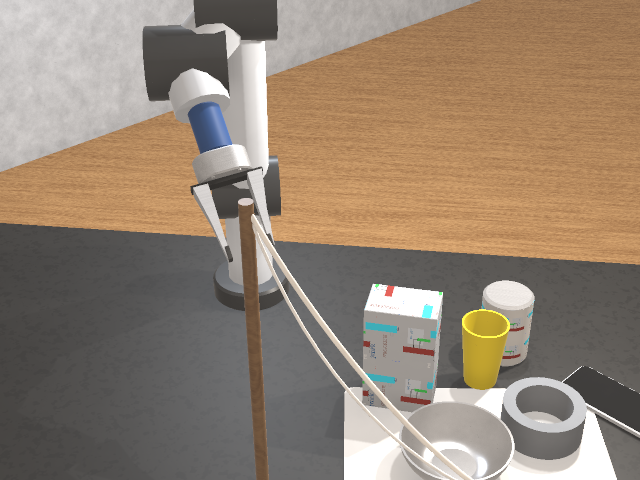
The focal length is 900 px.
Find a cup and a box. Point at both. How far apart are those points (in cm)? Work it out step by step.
Cup: at (483, 348), depth ~ 125.4 cm
Box: at (401, 346), depth ~ 120.8 cm
Gap across the image ~ 11.8 cm
Depth gap = 125.4 - 120.8 = 4.6 cm
Straight-line distance = sqrt(gap across the image**2 + depth gap**2) = sqrt(11.8**2 + 4.6**2) = 12.7 cm
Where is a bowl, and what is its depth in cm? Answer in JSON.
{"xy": [458, 441], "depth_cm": 120.5}
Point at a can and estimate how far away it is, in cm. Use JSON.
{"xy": [516, 313], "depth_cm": 129.5}
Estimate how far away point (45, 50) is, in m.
3.337
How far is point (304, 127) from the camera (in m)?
3.704
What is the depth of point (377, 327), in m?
1.201
